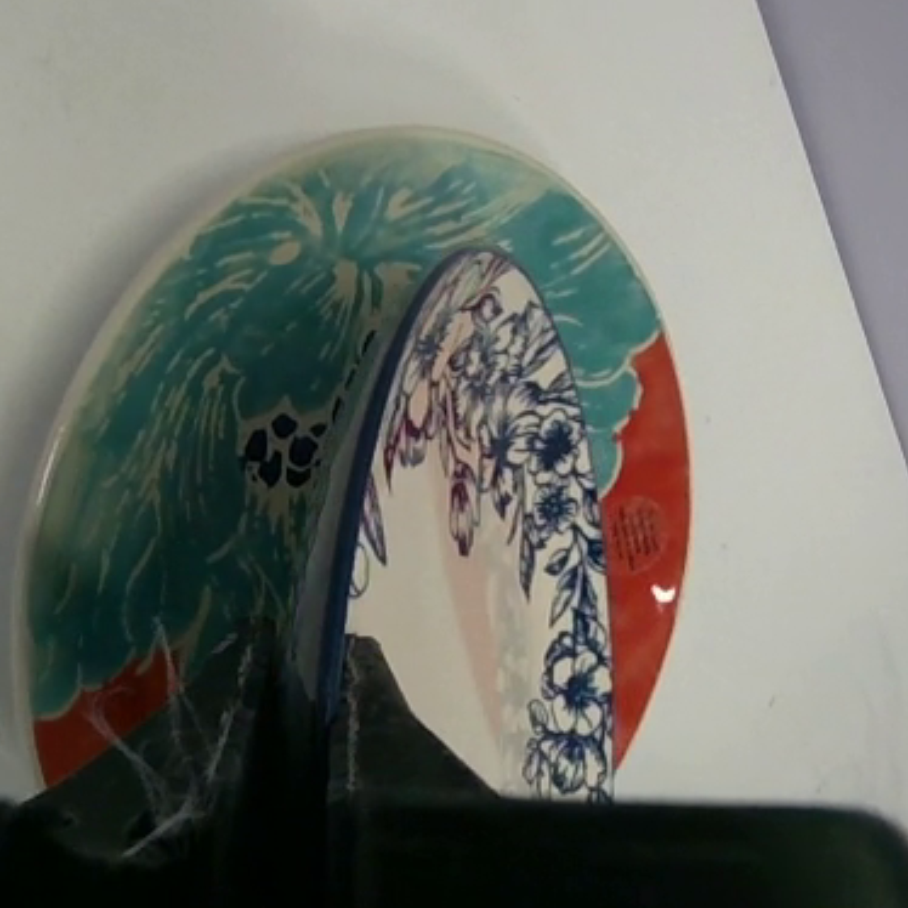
**How far must the end effector move forward until its tips are level with the patterned plate near x=207, y=392? Roughly is fine. Tell me briefly.**
Approximately 0.07 m.

**For the patterned plate near x=207, y=392, what's the left/right correction for the gripper? Roughly is fine. Tell me briefly.**
Around 0.02 m to the left.

